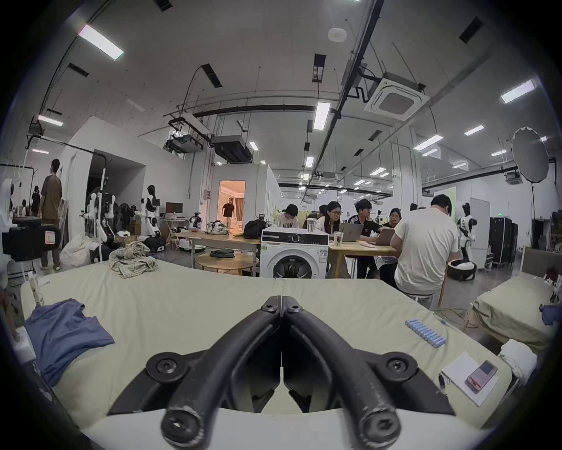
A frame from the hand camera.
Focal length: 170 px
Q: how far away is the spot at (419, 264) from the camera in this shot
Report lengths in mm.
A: 931mm
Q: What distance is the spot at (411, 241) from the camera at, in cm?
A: 102.9cm
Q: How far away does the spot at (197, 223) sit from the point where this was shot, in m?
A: 3.712m
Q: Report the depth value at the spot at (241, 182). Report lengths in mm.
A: 6542mm
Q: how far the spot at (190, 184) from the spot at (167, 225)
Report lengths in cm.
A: 233.0cm
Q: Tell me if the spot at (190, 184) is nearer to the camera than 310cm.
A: no
